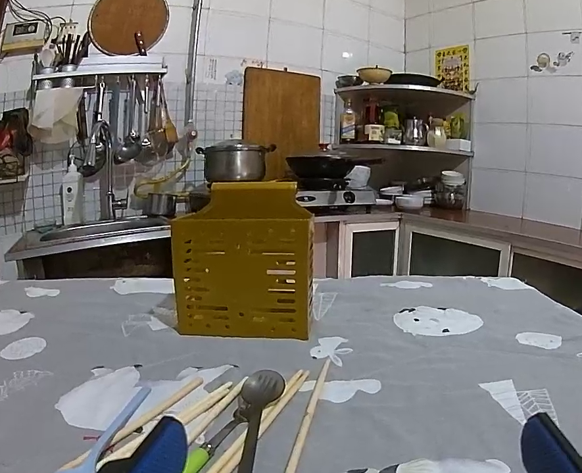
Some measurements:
Guess how far the point at (498, 409) is from the lens. In metres, please. Tell me briefly.
=> Somewhere near 0.27 m.
Give me the depth of the point at (408, 59). In metres, please. Tell me briefly.
=> Looks like 2.33 m.
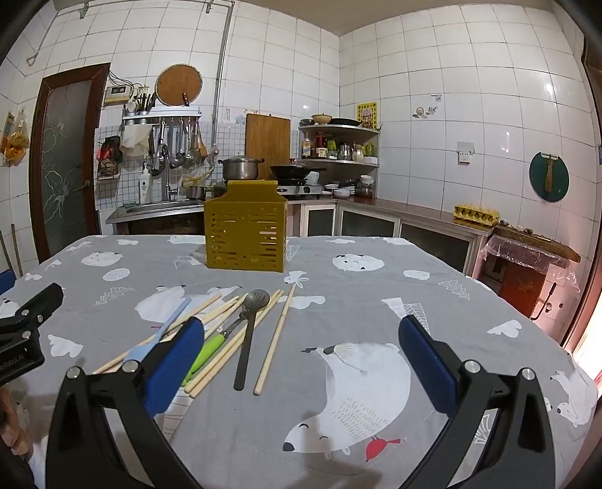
Guess how far the point at (369, 380) is from the lens. In metres, please. Tell me briefly.
=> Somewhere near 0.19 m.
Give me the depth of the point at (230, 182). In metres, please. Tell me briefly.
=> Looks like 0.46 m.
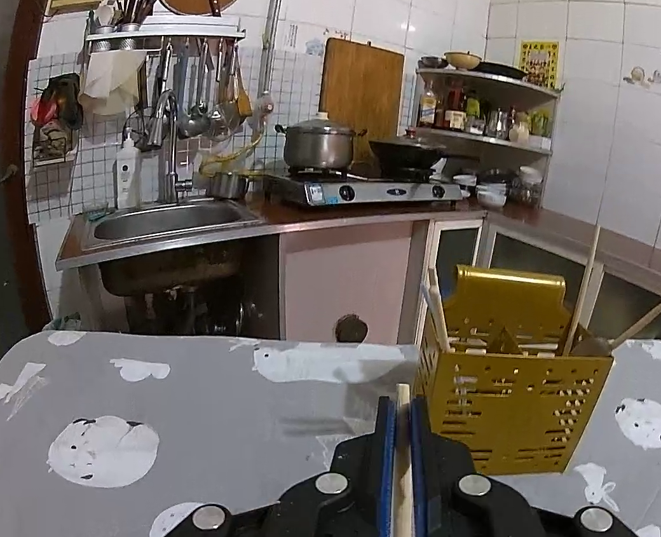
Guess how far the point at (152, 415) is from the lens. In metres, please. Tell me briefly.
=> Somewhere near 0.35 m.
Give me the depth of the point at (385, 121). In metres, please. Tell me briefly.
=> Looks like 1.79 m.
